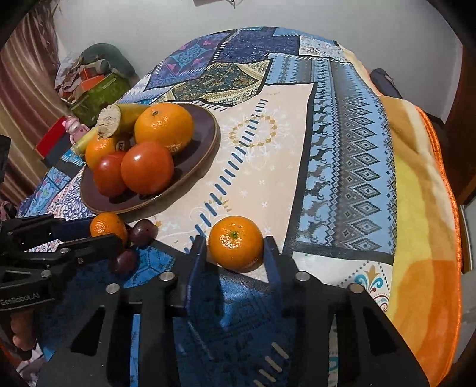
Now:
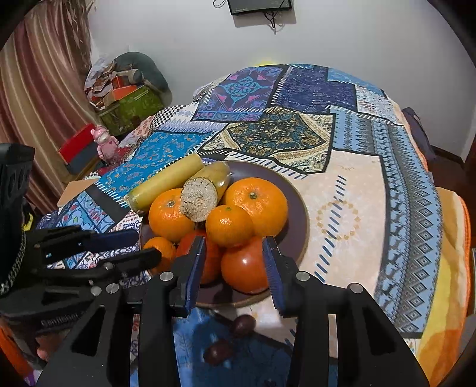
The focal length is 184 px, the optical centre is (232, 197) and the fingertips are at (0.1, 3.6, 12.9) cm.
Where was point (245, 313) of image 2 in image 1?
[144, 218]
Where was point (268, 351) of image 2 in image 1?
[165, 260]
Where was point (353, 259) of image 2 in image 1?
[268, 161]
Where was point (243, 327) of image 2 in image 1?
[141, 231]
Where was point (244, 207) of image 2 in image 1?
[147, 123]
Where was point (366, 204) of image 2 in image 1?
[284, 114]
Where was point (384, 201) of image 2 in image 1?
[305, 108]
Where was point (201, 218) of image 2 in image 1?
[109, 134]
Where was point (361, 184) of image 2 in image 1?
[282, 101]
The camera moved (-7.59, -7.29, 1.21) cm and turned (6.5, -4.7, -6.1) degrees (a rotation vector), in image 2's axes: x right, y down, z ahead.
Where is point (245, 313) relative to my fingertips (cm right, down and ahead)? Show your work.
Same point in image 1: (144, 218)
Lens distortion: too large to triangulate
Depth by eye ~ 14.3 cm
Right of the camera ~ 1.1 cm
Down from the camera ~ 10.5 cm
From the fingertips = (right, down, depth) - fingertips = (1.1, 10.5, 14.3) - (0.1, 3.6, 12.9) = (1.0, 6.9, 1.4) cm
Between the fingers? no
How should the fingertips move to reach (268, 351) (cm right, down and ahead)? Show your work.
Same point in image 1: (165, 260)
Lens distortion: too large to triangulate
Depth by eye ~ 11.3 cm
Right of the camera ~ 3.0 cm
Down from the camera ~ 13.0 cm
From the fingertips = (right, down, depth) - fingertips = (3.0, 13.0, 11.3) - (0.1, 3.6, 12.9) = (2.9, 9.4, -1.6) cm
Between the fingers? no
